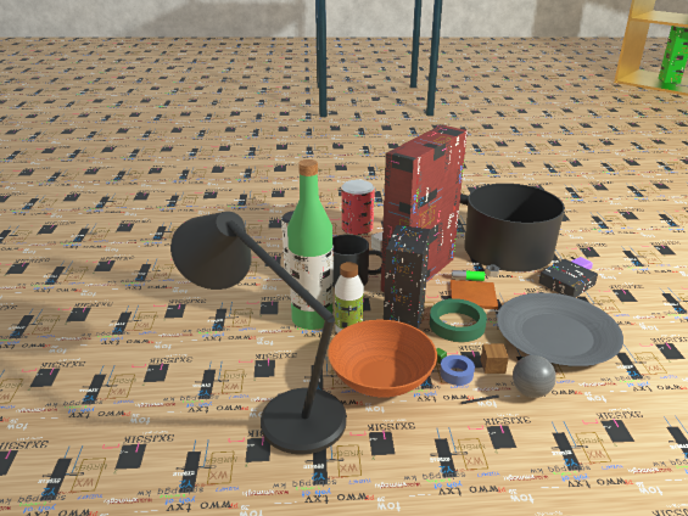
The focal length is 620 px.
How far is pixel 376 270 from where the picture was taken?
1.227 m

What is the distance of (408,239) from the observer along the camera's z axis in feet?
3.404

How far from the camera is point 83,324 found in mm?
1115

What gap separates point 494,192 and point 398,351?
535mm

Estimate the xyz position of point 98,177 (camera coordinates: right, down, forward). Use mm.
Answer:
(-667, -220, 1697)

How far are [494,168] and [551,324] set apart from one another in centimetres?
76.0

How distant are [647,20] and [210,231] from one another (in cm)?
230.6

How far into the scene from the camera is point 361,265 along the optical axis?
1.194 m

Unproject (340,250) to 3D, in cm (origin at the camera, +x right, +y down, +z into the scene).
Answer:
(-0.7, -1.6, 125.7)

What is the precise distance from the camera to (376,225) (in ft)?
4.763

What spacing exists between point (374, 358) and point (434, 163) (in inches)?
14.24

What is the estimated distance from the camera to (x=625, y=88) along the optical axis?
2.538m

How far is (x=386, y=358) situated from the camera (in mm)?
1024

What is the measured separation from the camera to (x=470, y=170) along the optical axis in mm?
1748

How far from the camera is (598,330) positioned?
108.3cm

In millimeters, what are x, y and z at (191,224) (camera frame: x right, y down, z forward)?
(-218, -48, 890)

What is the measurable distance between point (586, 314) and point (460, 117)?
1218 mm

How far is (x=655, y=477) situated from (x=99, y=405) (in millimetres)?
799
